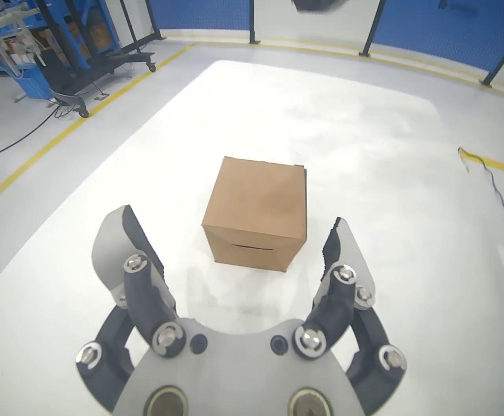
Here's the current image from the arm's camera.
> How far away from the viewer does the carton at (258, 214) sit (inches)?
5.9 in.
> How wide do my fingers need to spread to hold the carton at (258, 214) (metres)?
0.081 m.
